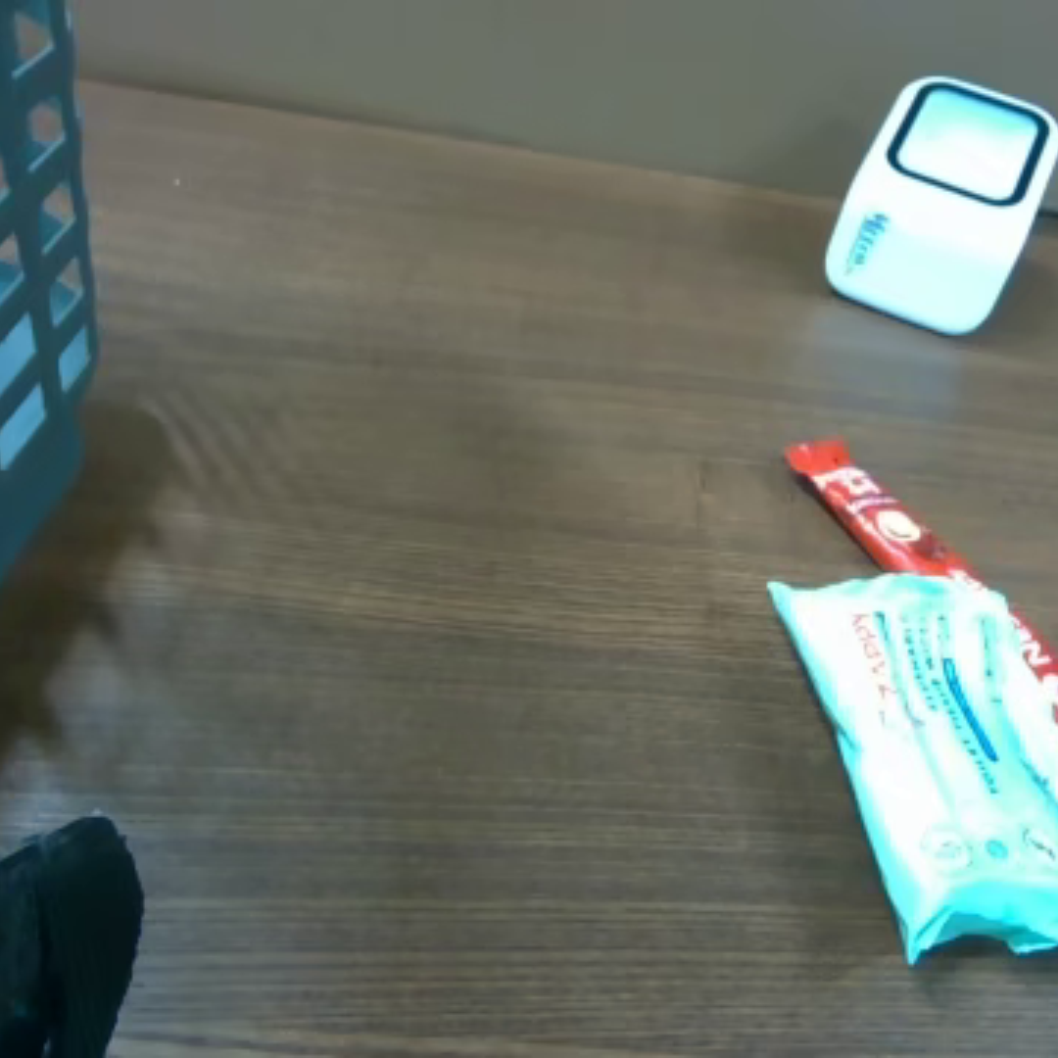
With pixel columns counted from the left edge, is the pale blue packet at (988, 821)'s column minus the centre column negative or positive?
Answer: Positive.
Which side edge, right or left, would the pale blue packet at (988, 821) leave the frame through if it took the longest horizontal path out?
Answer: Left.
